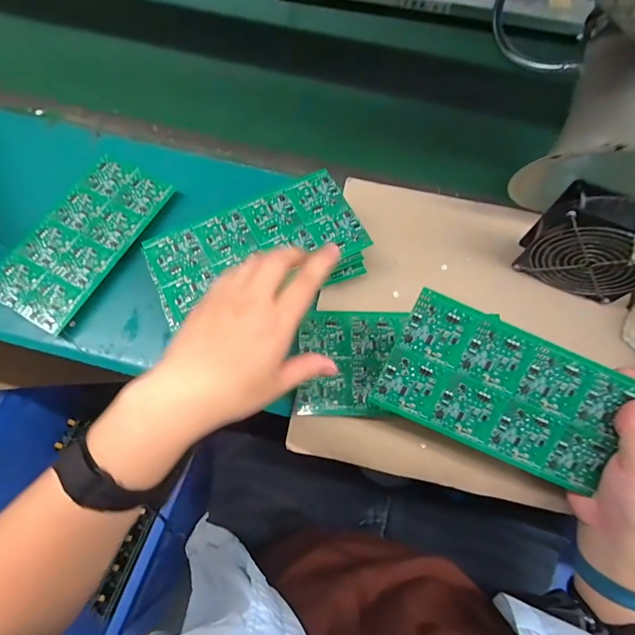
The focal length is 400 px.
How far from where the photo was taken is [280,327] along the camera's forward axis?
304 millimetres

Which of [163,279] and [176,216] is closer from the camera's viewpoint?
[163,279]

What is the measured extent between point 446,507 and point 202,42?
91.3cm

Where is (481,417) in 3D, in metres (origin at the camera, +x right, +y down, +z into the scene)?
(0.146, 0.090, 0.363)

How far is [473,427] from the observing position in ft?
1.197

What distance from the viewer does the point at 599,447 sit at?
360 mm

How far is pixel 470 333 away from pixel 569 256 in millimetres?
173

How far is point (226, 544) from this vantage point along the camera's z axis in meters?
0.488

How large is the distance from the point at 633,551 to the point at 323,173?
46.6cm

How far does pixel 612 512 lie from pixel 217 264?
42.3 centimetres

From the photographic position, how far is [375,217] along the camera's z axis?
0.509 m

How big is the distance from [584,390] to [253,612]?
1.032 feet

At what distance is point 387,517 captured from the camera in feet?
1.730

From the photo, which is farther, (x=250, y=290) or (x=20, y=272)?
(x=20, y=272)

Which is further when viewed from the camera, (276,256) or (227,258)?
(227,258)

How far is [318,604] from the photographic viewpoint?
0.302 m

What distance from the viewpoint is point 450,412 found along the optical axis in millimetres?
363

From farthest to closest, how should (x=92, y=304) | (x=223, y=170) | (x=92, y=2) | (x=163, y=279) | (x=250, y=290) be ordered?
1. (x=92, y=2)
2. (x=223, y=170)
3. (x=92, y=304)
4. (x=163, y=279)
5. (x=250, y=290)

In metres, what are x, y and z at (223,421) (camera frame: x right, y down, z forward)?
(-0.071, 0.078, 0.302)

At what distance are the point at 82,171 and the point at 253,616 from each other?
51.9 cm

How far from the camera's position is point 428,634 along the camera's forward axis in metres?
0.297

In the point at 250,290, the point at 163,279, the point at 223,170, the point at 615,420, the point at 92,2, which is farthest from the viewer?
the point at 92,2

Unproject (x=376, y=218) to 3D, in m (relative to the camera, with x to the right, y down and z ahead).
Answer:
(0.073, -0.123, 0.508)
